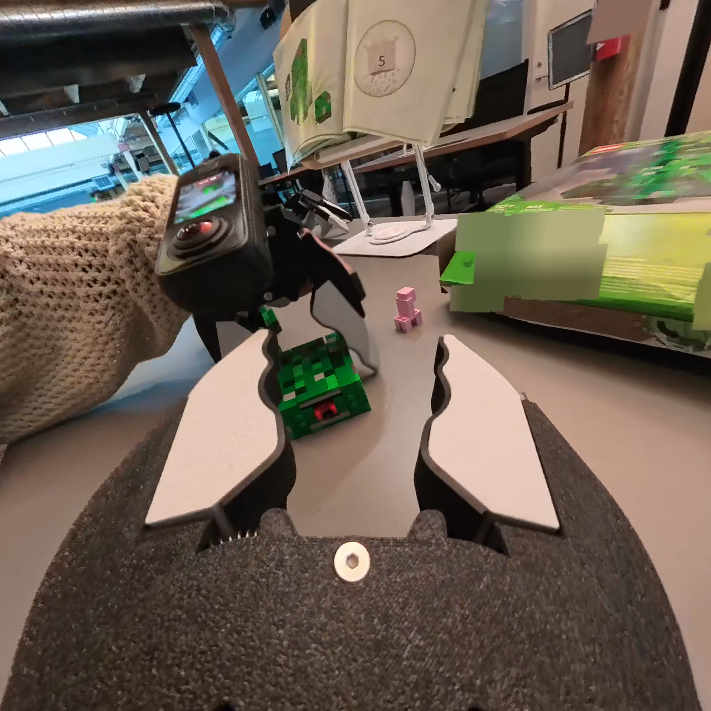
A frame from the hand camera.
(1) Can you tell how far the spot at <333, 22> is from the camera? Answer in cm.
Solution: Approximately 42.7 cm.
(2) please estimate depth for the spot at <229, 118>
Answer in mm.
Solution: Approximately 4509 mm.
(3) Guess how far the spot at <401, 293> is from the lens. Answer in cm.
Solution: Approximately 29.2 cm.
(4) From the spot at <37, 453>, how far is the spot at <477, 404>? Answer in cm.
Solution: Approximately 44.2 cm.
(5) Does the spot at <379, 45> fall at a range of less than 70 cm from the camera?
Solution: Yep.
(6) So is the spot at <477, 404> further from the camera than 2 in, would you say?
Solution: Yep.
